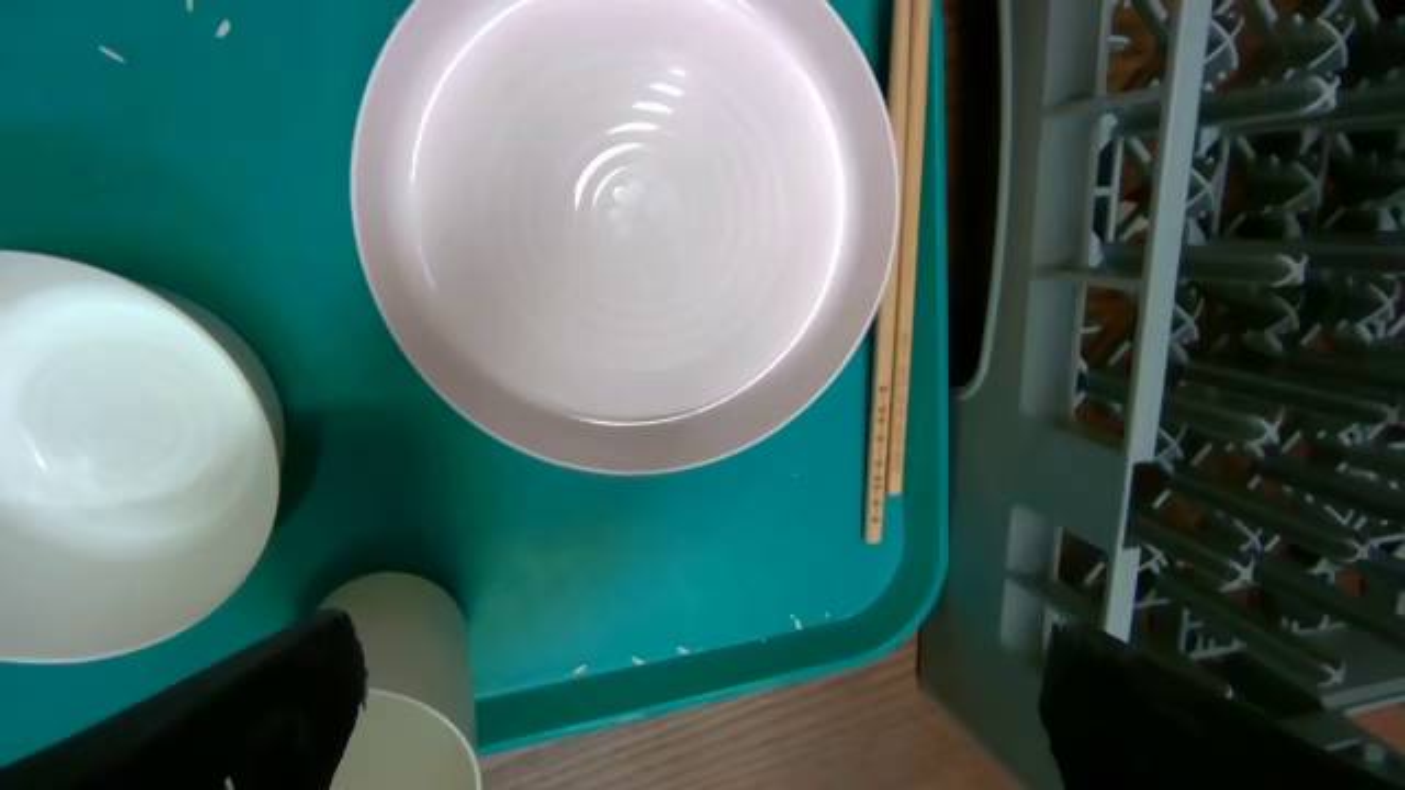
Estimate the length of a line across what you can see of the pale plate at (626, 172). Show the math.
Real span ~ 18.4 cm
Opposite edges: (358, 237), (894, 237)
Span in pixels = 894 - 358 = 536 px
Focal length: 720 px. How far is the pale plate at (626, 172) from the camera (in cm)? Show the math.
Distance from the camera = focal length * real span / span in pixels = 720 * 18.4 / 536 = 24.7 cm
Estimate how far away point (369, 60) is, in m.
0.230
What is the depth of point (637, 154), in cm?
25.3
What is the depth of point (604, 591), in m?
0.296
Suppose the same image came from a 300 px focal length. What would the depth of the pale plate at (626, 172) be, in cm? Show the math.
Distance from the camera = focal length * real span / span in pixels = 300 * 18.4 / 536 = 10.3 cm
